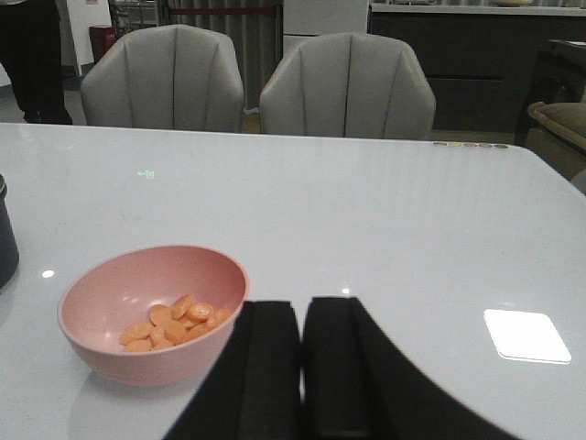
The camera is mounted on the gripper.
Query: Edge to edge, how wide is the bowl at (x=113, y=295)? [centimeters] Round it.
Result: Just about 13 centimeters.
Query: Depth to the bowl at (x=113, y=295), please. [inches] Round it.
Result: 15 inches, roughly.
